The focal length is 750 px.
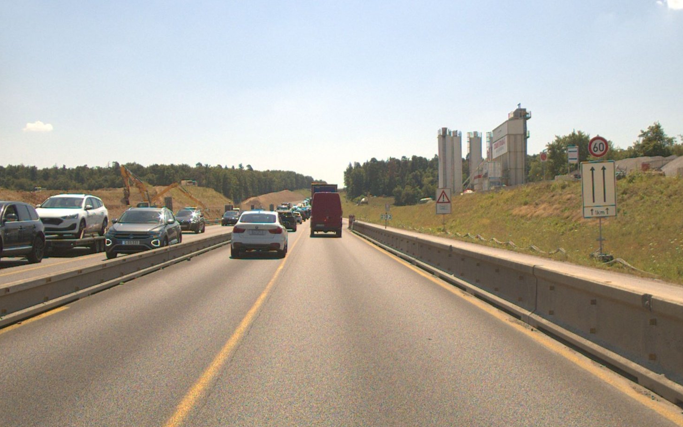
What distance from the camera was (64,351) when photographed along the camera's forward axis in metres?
8.30

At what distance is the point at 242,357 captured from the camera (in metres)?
8.00

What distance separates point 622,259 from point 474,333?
18745 millimetres

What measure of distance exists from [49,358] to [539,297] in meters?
6.38

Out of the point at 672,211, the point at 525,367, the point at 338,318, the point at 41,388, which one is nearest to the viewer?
the point at 41,388

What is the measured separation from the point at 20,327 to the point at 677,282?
15.5 m

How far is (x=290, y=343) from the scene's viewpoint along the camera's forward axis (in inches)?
349

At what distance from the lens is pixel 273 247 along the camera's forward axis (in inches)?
945

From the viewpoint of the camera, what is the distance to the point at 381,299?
44.5ft

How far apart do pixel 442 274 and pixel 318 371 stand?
10.9 m

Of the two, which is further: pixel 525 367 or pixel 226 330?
pixel 226 330

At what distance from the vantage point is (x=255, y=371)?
7.28m

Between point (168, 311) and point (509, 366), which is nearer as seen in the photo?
point (509, 366)

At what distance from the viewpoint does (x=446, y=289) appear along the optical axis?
1524 cm

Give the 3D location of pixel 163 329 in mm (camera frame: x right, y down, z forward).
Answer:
(-2317, 1442, 9838)

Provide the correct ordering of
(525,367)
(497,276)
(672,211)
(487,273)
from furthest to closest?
(672,211)
(487,273)
(497,276)
(525,367)

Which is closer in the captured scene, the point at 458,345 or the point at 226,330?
the point at 458,345

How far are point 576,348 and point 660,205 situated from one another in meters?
29.3

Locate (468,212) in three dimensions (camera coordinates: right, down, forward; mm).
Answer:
(11746, -86, 69262)

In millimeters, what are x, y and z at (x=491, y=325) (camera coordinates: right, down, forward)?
(2069, 1472, 10365)

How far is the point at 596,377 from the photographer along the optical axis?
7113 millimetres

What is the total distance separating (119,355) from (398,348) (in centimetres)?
306

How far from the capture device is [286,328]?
32.3 ft
